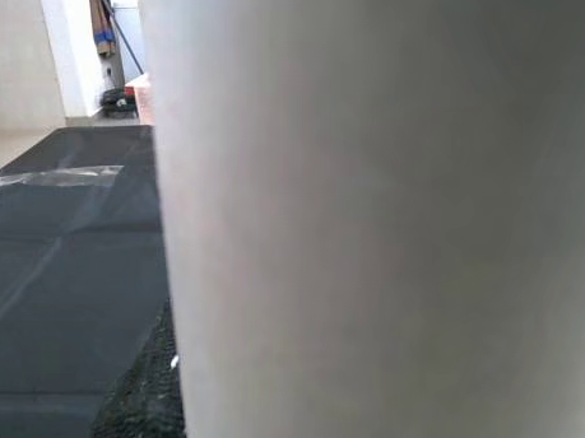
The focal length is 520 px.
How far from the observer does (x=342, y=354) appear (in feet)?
0.178

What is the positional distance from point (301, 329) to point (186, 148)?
23mm

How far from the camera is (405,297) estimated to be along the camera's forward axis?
0.168 feet

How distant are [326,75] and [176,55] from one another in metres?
0.016

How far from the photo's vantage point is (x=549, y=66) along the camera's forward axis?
4.4 cm

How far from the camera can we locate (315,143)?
48 mm

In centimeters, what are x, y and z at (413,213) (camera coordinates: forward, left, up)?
(4.9, -1.1, 0.1)

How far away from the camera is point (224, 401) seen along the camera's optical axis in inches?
2.42

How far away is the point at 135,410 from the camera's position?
66 millimetres

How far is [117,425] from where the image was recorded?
0.065 m

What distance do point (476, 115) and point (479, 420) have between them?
0.107 feet

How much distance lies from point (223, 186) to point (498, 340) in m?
0.032

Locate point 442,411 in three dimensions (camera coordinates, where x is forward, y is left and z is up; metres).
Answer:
(0.055, -0.016, -0.021)

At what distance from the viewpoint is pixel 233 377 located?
6.0 centimetres

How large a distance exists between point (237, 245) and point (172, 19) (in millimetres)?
23

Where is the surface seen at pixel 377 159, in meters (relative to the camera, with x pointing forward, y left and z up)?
(0.048, -0.008, 0.005)

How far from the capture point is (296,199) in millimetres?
50
